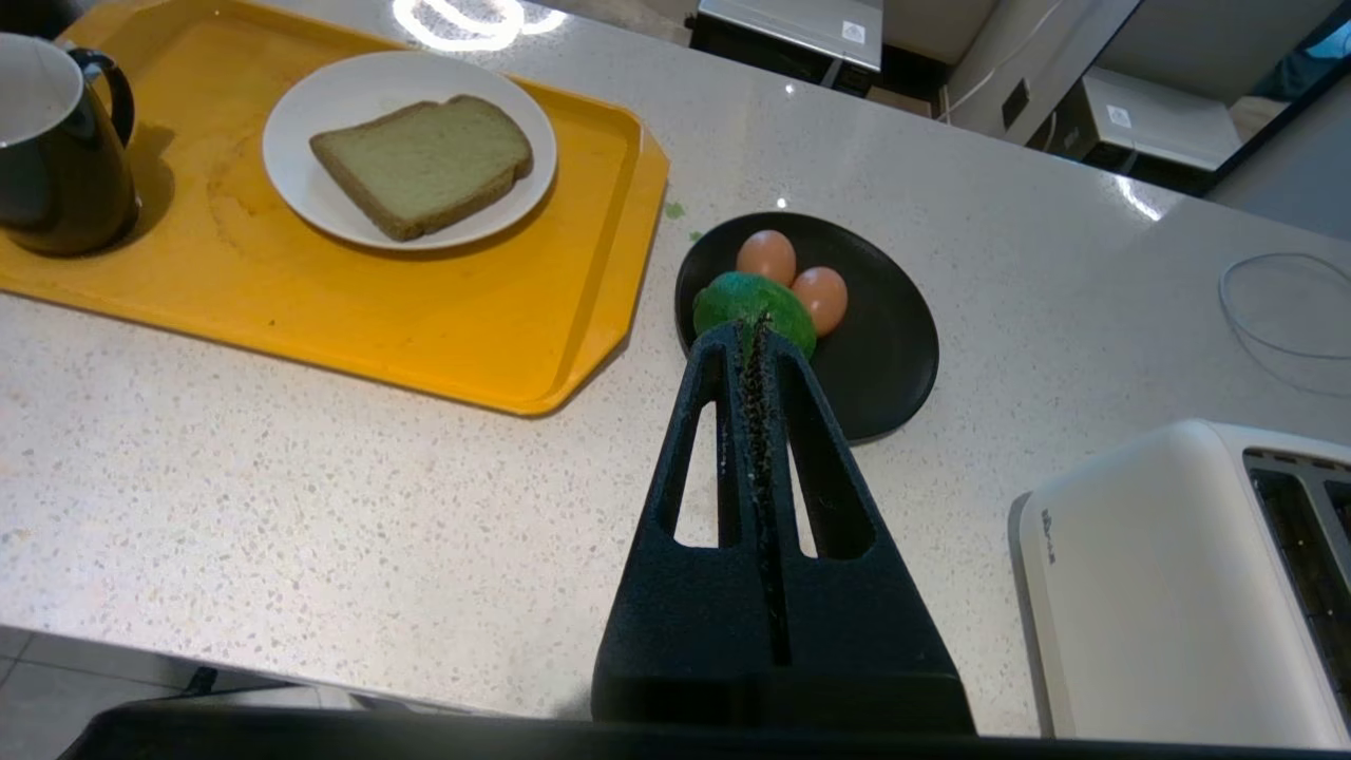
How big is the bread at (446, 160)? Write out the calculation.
Real size ~ 13.4 cm
Edge pixels: (345, 192), (524, 136)
Size in the image = sqrt((524 - 345)**2 + (192 - 136)**2) = 188 px
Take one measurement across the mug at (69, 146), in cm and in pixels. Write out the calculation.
Real size ~ 11.5 cm
Edge pixels: (69, 50), (69, 253)
Size in the image = 253 - 50 = 203 px
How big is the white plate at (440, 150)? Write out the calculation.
Real size ~ 20.2 cm
Edge pixels: (263, 150), (556, 150)
Size in the image = 556 - 263 = 293 px
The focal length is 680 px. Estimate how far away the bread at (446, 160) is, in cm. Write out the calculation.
Depth = focal length * real size / size in the image = 680 * 13.4 / 188 = 48.5 cm
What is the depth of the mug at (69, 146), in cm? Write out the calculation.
Depth = focal length * real size / size in the image = 680 * 11.5 / 203 = 38.5 cm
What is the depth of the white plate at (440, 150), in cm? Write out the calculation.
Depth = focal length * real size / size in the image = 680 * 20.2 / 293 = 46.9 cm
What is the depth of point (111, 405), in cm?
37.9
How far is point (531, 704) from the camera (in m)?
0.35
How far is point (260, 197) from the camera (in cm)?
46.6
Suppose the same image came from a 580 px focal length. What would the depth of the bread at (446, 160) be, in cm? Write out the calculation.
Depth = focal length * real size / size in the image = 580 * 13.4 / 188 = 41.3 cm
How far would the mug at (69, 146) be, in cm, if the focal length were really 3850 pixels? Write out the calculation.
Depth = focal length * real size / size in the image = 3850 * 11.5 / 203 = 218.1 cm
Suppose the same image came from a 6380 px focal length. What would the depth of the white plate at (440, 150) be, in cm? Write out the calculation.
Depth = focal length * real size / size in the image = 6380 * 20.2 / 293 = 439.8 cm
